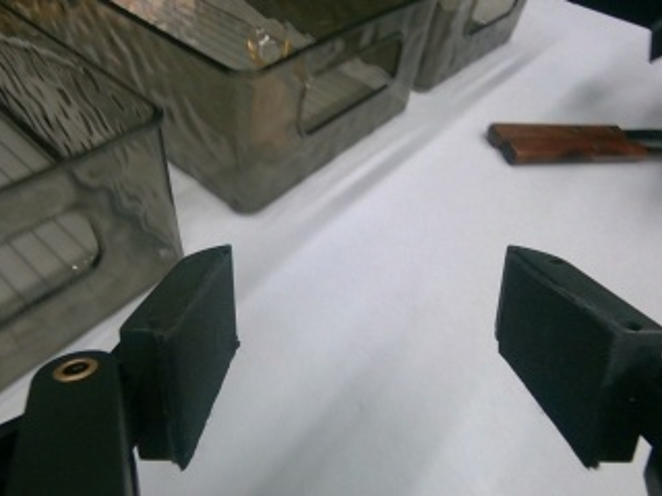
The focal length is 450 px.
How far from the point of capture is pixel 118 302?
0.181 metres

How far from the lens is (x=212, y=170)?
218 mm

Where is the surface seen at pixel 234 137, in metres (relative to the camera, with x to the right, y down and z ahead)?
(-0.041, -0.047, 0.189)

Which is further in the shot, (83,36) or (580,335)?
(83,36)

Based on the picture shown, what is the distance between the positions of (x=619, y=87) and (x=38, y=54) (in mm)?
402

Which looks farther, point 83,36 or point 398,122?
point 398,122

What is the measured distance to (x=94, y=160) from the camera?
0.131 meters

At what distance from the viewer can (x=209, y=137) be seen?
20.1cm

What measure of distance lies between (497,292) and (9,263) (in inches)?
8.61

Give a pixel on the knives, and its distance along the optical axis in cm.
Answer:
[574,141], 28.8 cm

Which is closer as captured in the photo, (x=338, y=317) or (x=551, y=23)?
(x=338, y=317)

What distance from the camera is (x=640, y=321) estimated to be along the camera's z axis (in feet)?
0.228

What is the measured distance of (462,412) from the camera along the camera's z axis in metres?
0.175

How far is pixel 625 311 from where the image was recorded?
7.2cm

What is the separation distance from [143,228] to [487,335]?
0.492 ft

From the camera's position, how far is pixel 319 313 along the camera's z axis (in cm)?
19.6

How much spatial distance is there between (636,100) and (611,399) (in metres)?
0.373

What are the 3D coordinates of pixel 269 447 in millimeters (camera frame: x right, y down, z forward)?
(-22, 71, 158)
